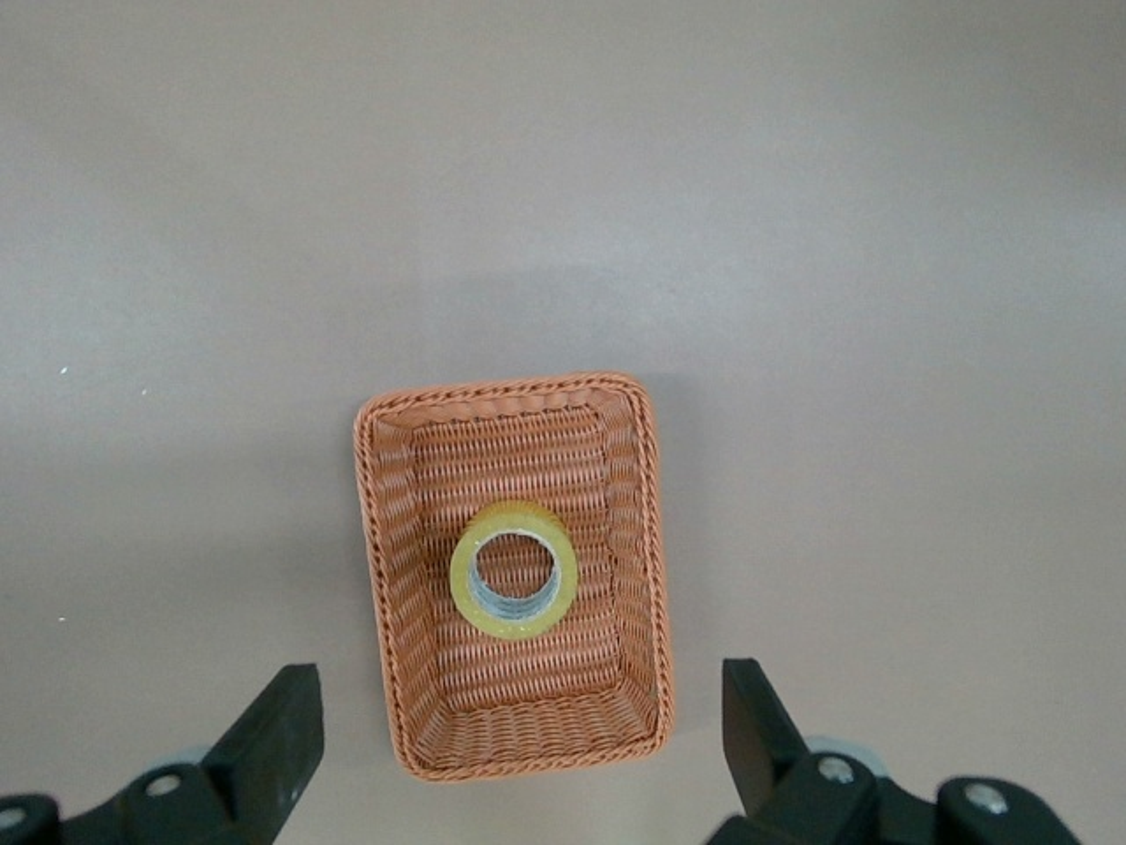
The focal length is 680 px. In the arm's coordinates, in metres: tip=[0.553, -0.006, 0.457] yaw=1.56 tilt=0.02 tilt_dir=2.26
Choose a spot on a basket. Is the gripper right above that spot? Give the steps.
Basket: at (379, 583)
Where the gripper would land: (541, 441)
Offset right in the picture ≈ -0.136 m
Offset up in the picture ≈ -0.110 m
Picture right, in the arm's axes = (cos(yaw), sin(yaw)) = (cos(1.56), sin(1.56)) = (0.011, 1.000)
Picture up, in the arm's axes = (-sin(yaw), cos(yaw)) = (-1.000, 0.011)
Move = offset right × picture right + offset up × picture up = -0.136 × (0.011, 1.000) + (-0.110) × (-1.000, 0.011) = (0.109, -0.137) m
Target = tip + move = (0.553, -0.006) + (0.109, -0.137) = (0.662, -0.143) m
Length of the move = √(0.109² + (-0.137)²) = 0.175 m
Lined up (within 0.02 m)? 0.175 ≥ 0.02, so no
